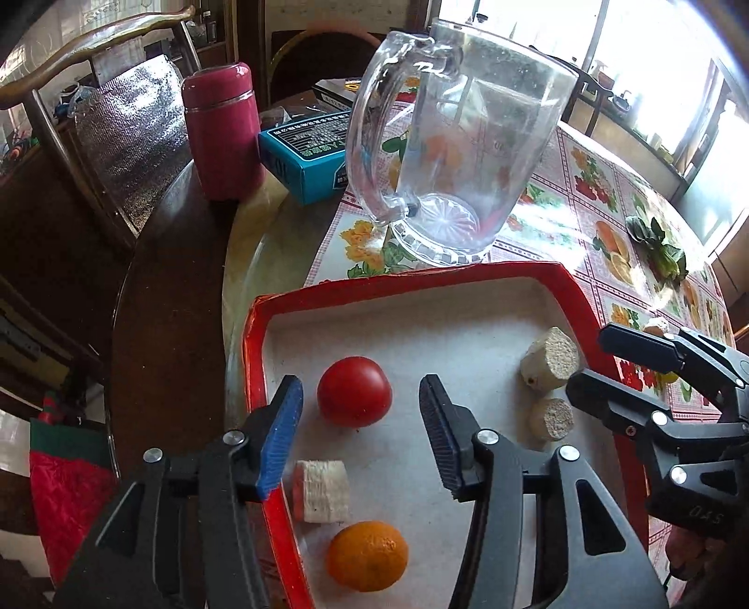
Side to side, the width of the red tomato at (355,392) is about 3.2 cm.
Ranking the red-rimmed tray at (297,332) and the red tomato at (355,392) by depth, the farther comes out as the red-rimmed tray.
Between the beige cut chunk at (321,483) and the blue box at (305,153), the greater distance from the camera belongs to the blue box.
